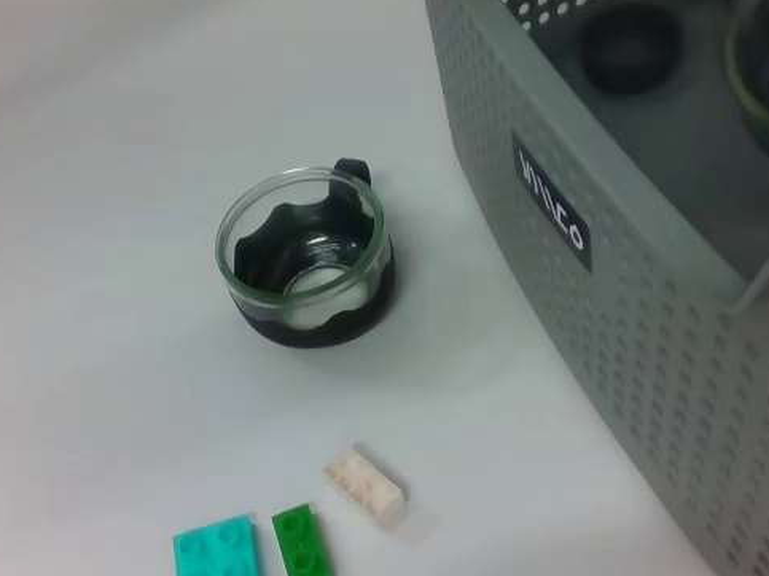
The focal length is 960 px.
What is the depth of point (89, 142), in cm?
55.9
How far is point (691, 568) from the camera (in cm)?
33.8
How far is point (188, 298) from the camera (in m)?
0.470
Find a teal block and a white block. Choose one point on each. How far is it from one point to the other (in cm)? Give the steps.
Teal block: pixel (215, 556), depth ≈ 37.6 cm
White block: pixel (352, 473), depth ≈ 38.6 cm
Gap in the image plane ≈ 6.1 cm
Depth gap = 38.6 - 37.6 = 1.0 cm
Distance = √(gap in the image plane² + depth gap²) = √(6.1² + 1.0²) = 6.2 cm
